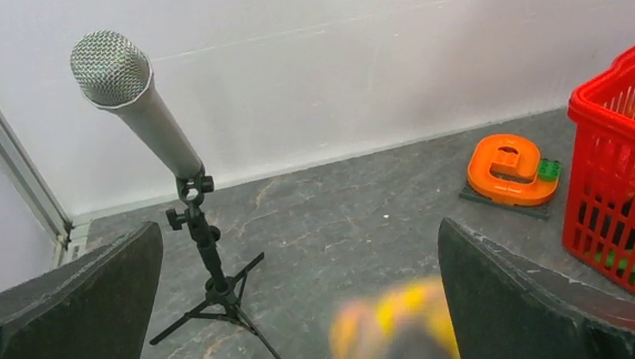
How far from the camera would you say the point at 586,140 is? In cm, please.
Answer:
It's roughly 51.4 cm from the lens.
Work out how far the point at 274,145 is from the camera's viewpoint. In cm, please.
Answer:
It's about 82.1 cm away.
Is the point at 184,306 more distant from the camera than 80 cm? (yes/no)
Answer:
no
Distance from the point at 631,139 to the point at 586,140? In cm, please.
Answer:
About 5.7 cm apart.
